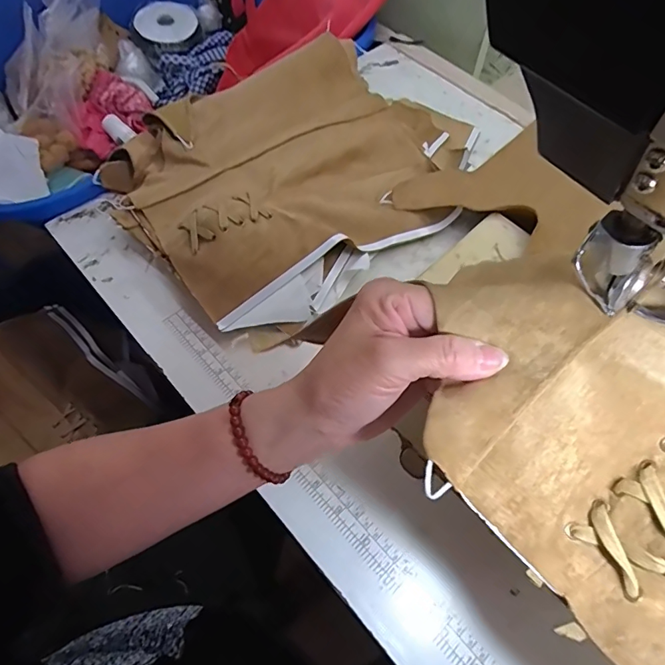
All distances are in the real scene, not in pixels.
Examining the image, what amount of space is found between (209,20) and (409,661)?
96.2 cm

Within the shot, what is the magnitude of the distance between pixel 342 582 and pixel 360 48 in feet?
2.077

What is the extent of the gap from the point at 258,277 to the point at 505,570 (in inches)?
11.83

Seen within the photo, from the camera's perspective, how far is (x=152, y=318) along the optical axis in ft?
1.422

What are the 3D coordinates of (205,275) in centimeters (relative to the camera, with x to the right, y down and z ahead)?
(-10.9, -4.9, 40.8)

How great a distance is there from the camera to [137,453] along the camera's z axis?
27.5 centimetres

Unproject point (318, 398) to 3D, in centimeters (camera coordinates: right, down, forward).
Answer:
(-0.7, 3.3, 23.7)

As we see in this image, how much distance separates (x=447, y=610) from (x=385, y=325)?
0.742ft

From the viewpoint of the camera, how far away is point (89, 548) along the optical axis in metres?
0.281

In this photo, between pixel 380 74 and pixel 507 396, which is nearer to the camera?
pixel 507 396

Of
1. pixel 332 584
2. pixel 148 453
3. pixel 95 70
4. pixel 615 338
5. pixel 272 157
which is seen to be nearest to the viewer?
pixel 615 338

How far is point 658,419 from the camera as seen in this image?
0.210 m

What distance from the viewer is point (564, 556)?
21.8 centimetres

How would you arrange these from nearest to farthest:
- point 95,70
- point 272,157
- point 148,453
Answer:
point 148,453 → point 272,157 → point 95,70

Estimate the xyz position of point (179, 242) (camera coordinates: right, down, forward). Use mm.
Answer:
(-137, -81, 424)

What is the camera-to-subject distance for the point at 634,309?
0.222m

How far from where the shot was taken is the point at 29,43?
2.111ft

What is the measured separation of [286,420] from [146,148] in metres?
0.387

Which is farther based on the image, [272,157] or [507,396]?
[272,157]

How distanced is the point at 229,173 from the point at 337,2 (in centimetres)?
41.9

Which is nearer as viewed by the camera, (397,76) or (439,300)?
(439,300)

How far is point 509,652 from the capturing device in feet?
1.068

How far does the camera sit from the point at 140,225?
18.11 inches
